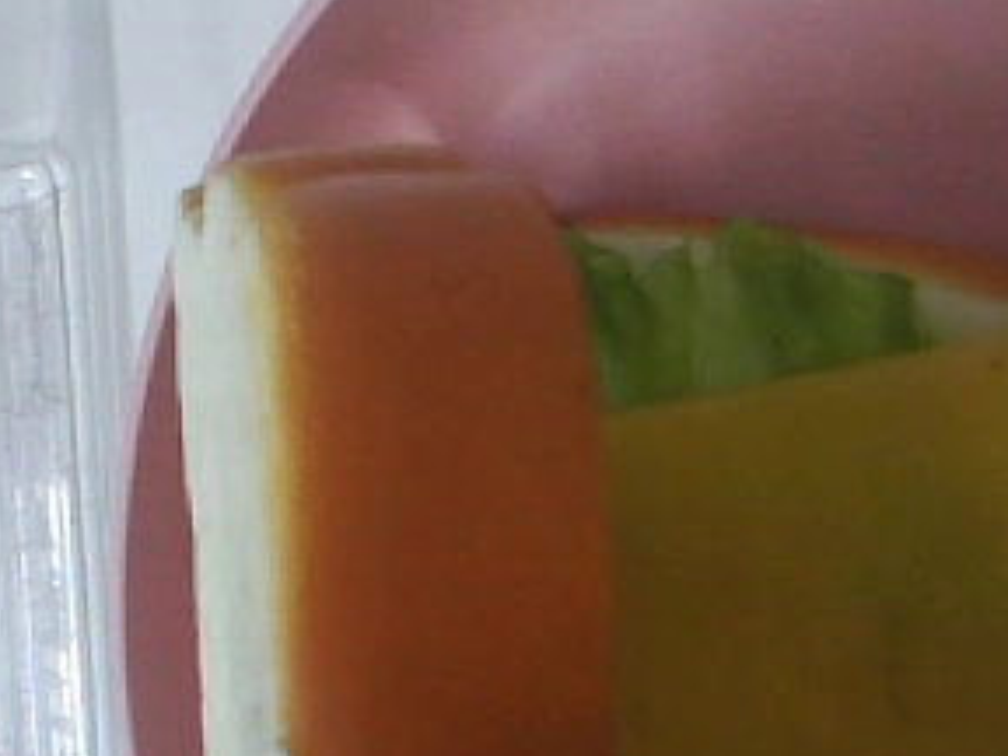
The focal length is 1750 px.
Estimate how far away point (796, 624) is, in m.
0.176
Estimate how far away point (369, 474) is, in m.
0.092
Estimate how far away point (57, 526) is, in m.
0.330
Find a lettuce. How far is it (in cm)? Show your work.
Pixel: (733, 306)
Edges: (736, 223), (762, 378)
Span in pixels = √((762 - 736)² + (378 - 223)²) = 157 px
True span ≈ 1.7 cm
Distance from the camera = focal length × true span / span in pixels = 1750 × 1.7 / 157 = 18.9 cm
